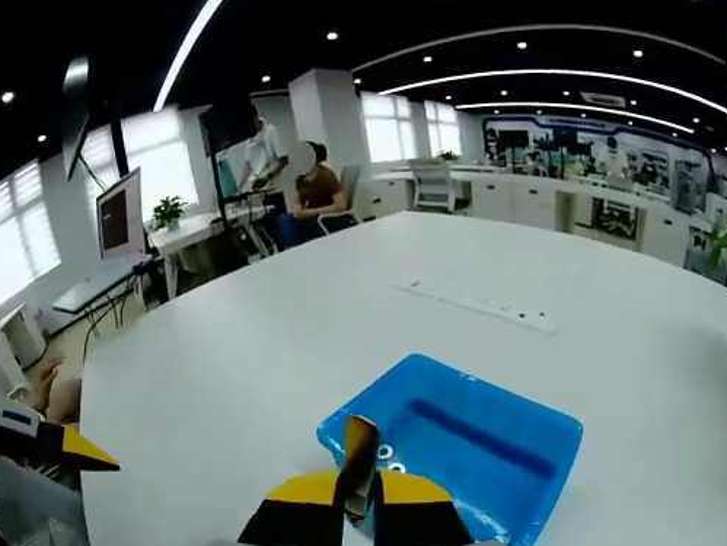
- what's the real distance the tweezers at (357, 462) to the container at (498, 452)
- 7.6 in
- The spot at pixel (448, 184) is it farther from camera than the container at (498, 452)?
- Yes
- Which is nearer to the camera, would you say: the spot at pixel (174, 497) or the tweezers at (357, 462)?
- The tweezers at (357, 462)
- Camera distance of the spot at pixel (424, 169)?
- 110.2 in
